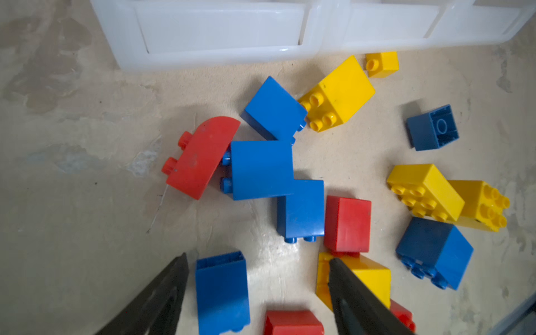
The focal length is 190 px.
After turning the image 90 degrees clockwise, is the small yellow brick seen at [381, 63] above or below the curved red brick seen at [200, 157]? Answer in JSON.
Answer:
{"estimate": "below"}
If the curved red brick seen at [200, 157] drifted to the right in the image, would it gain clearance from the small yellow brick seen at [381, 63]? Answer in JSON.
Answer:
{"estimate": "no"}
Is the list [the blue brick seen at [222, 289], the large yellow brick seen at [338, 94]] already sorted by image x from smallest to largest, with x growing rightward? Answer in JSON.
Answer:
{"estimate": "yes"}
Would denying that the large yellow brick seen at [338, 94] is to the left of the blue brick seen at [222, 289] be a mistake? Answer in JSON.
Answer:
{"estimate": "no"}
